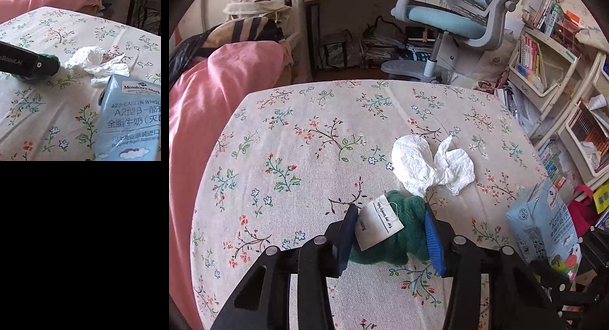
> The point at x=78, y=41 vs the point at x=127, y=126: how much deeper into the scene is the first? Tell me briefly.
20.1 cm, approximately.
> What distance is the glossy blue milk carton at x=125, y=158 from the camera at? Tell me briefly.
Roughly 8.5 cm from the viewpoint.
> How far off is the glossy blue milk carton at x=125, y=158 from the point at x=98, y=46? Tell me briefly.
The distance is about 22.1 cm.
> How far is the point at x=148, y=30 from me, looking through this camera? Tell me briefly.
It's roughly 126.4 cm from the lens.
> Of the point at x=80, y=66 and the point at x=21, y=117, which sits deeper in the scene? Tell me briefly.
The point at x=80, y=66, it's more distant.
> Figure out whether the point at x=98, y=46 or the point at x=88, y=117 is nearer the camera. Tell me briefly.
The point at x=88, y=117, by the look of it.
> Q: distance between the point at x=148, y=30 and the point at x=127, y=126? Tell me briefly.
Roughly 132.1 cm in a straight line.
